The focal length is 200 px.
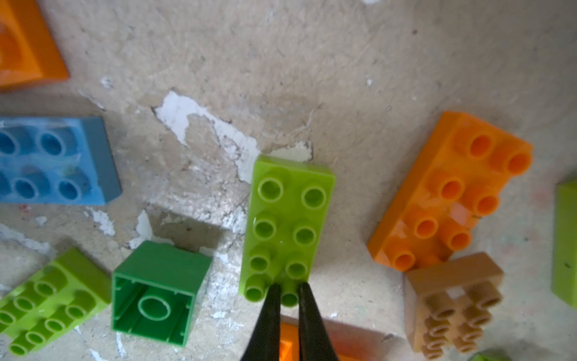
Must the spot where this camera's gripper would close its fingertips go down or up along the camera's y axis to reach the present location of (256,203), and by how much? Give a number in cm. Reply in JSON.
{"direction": "up", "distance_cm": 4.2}

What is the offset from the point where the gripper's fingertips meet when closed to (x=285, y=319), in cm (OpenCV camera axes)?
(-0.1, 2.4, 2.1)

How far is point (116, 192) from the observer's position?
8.6cm

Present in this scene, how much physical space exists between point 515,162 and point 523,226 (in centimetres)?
4.6

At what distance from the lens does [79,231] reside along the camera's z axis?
0.317 ft

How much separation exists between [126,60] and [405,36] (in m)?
0.098

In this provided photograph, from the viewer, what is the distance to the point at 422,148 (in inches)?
3.26

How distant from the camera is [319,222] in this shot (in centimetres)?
8.2

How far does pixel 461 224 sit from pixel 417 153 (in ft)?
0.104

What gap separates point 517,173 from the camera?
7.1 centimetres

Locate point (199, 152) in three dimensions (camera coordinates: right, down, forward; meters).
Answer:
(-0.036, -0.010, 0.084)

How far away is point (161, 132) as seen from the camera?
0.265ft

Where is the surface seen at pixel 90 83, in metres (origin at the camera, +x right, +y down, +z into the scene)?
(-0.073, -0.033, 0.075)

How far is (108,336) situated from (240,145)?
5.54 inches

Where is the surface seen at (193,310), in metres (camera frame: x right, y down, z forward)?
(-0.038, 0.049, 0.082)

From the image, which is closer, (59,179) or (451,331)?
(59,179)

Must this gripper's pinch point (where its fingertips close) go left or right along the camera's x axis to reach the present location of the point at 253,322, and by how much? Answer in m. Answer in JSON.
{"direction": "left", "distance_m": 0.020}

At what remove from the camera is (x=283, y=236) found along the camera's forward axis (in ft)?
0.277

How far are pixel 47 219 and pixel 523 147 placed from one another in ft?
0.643

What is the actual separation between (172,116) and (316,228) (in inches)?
2.76

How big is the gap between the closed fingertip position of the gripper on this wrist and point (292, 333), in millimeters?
35

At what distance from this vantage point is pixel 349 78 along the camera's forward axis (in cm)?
7.4

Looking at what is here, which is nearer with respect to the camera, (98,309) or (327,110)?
(327,110)

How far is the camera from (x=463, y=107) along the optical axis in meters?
0.077

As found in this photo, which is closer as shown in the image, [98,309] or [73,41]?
[73,41]
